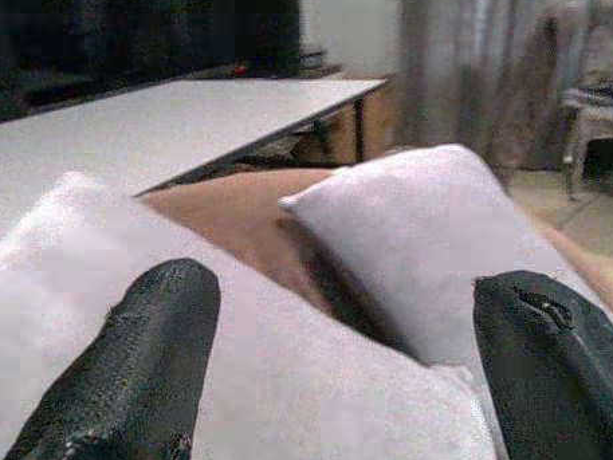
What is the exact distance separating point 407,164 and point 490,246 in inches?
5.10

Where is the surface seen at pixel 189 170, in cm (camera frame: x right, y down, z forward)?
(-16.6, -8.3, 78.4)

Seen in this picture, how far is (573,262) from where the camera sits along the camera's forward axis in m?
0.717

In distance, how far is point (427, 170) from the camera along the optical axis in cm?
60.5

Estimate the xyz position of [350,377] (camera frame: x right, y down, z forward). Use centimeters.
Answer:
(2.9, 9.8, 35.9)

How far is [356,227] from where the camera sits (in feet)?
1.864

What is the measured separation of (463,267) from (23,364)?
0.386 m

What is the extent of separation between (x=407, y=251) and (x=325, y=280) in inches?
4.40

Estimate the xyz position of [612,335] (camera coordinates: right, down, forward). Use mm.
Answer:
(41, 14, 73)

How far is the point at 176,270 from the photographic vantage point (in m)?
0.095

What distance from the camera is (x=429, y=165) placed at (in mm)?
613

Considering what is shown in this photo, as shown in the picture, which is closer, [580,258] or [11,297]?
[11,297]

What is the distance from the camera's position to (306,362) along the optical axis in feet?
1.136

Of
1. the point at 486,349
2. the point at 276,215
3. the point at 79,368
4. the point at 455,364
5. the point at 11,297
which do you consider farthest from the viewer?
the point at 276,215

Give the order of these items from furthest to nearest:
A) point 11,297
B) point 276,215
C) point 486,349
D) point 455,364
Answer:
point 276,215 > point 455,364 > point 11,297 > point 486,349

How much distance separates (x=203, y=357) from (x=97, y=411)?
0.036 metres

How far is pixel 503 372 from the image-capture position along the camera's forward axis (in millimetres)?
90

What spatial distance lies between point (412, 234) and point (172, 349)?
0.490m

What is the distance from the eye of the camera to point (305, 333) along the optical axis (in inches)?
14.44

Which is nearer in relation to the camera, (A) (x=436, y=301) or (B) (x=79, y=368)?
(B) (x=79, y=368)

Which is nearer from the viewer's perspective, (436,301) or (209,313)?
(209,313)

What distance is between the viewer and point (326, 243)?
0.580 m

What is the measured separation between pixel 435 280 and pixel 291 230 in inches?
7.31
